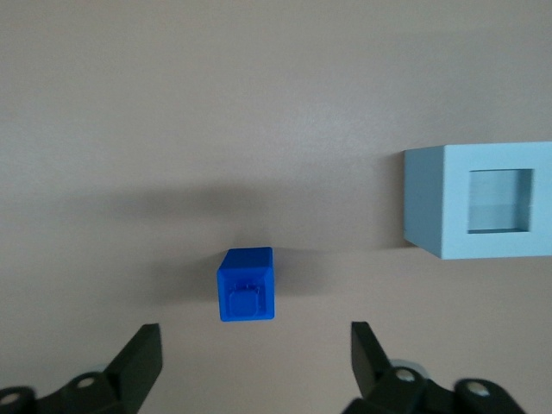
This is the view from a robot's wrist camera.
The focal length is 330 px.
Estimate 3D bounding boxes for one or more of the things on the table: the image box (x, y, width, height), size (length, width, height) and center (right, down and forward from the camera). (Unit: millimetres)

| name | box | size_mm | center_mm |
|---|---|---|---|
| blue block | [217, 247, 58, 75] | [46, 44, 76] | [-24, 64, 300] |

